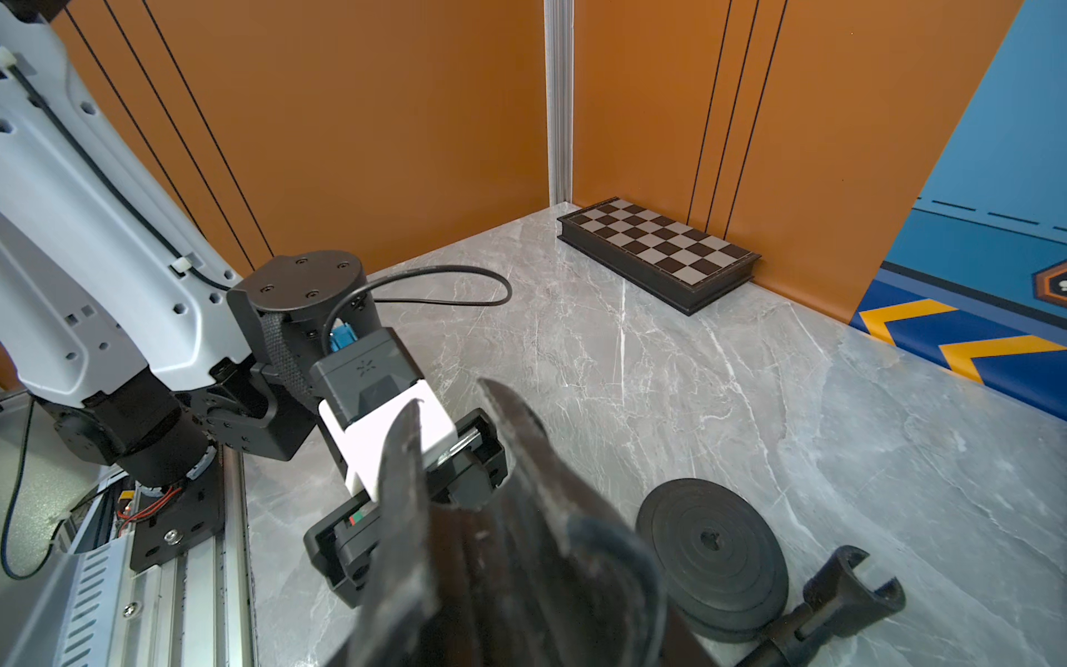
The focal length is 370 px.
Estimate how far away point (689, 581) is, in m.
0.277
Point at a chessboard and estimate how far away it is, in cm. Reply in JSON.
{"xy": [679, 262], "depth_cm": 57.7}
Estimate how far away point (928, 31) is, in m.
0.372
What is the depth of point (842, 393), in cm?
41.8
